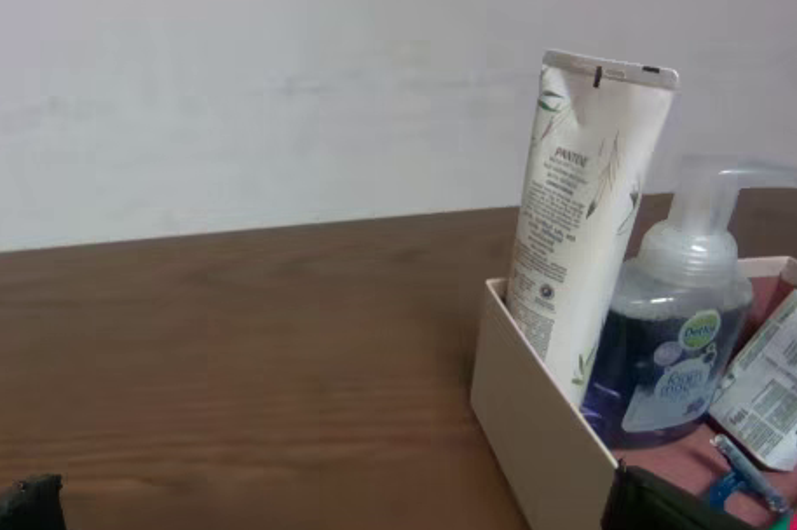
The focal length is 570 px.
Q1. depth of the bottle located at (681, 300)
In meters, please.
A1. The bottle located at (681, 300) lies at roughly 0.276 meters from the camera.

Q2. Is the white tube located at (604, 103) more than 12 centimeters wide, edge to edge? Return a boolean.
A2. false

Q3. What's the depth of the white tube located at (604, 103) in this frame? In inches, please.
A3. The camera sees the white tube located at (604, 103) at a depth of 9.2 inches.

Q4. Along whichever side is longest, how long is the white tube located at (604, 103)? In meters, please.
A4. The maximum extent of the white tube located at (604, 103) is roughly 0.131 meters.

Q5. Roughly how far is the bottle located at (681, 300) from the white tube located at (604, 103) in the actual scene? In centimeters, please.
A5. From the bottle located at (681, 300) to the white tube located at (604, 103) it is 11.0 centimeters.

